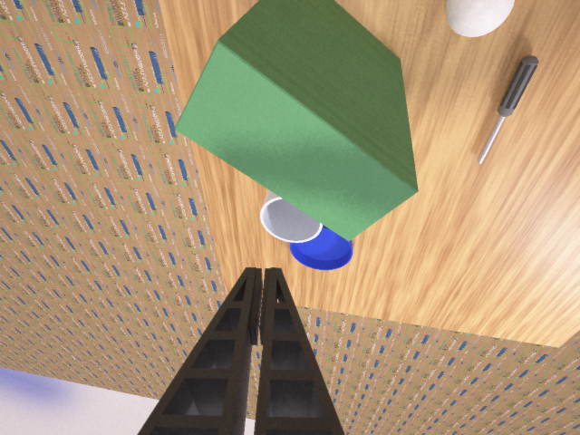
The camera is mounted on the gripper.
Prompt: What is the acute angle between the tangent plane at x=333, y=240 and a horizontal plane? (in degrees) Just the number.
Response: 0

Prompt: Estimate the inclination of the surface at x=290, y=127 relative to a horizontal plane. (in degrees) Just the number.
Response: 0

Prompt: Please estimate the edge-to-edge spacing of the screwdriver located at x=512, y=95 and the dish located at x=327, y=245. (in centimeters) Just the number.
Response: 19.1

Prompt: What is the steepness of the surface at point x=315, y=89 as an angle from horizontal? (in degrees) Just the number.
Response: 90

